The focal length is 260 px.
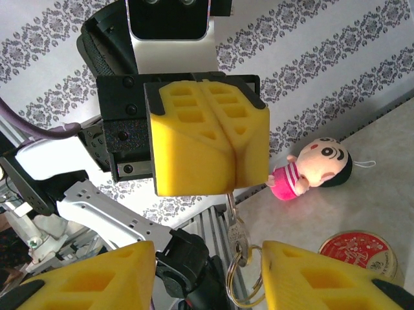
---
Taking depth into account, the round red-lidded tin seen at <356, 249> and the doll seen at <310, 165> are 7.9 inches apart.
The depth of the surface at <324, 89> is 27.1 inches.
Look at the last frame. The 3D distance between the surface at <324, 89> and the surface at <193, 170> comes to 27.8 inches.
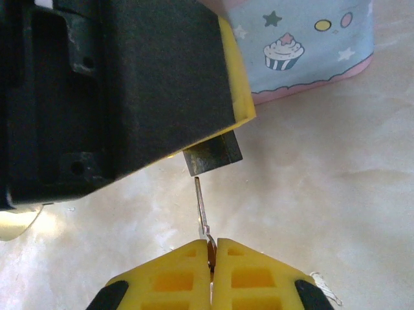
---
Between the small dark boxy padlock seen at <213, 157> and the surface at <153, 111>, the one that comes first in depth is the surface at <153, 111>.
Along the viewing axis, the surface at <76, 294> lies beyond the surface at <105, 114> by 3.7 inches.
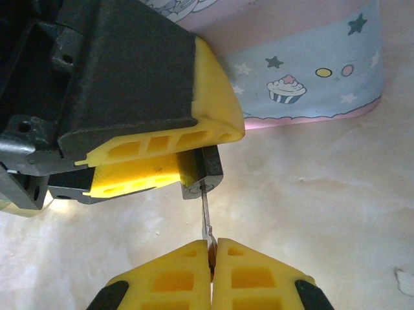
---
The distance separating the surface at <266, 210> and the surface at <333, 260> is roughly 1.4 inches.
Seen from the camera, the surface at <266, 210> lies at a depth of 5.0 inches.
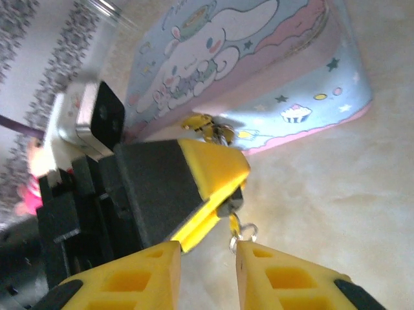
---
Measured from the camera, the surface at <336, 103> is 5.4 inches away.
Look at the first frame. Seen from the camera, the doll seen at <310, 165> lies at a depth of 20.4 inches.
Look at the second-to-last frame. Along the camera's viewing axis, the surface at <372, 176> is 4.2 inches out.
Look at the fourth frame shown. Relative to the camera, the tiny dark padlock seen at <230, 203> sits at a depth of 5.8 inches.
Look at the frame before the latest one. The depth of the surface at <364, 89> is 4.3 inches.
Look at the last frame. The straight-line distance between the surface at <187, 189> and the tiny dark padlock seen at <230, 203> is 1.5 inches.
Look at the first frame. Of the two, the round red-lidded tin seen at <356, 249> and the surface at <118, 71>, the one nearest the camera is the surface at <118, 71>.
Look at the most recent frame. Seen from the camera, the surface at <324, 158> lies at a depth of 6.2 inches.
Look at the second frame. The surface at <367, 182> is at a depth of 3.9 inches.
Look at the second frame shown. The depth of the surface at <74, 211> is 7.7 inches.
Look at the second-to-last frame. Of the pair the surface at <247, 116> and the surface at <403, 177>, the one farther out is the surface at <247, 116>.
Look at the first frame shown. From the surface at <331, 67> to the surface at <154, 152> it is 28.0 inches.
